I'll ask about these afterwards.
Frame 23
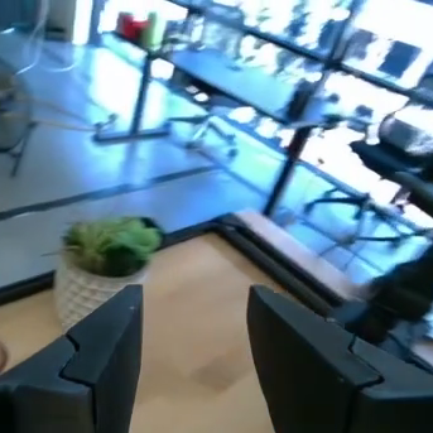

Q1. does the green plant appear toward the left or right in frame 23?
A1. left

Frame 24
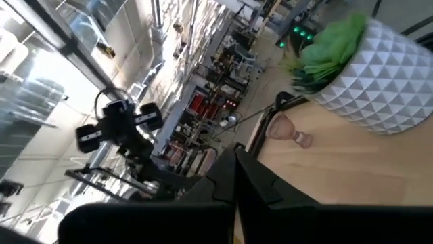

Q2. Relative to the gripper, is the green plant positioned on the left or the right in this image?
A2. right

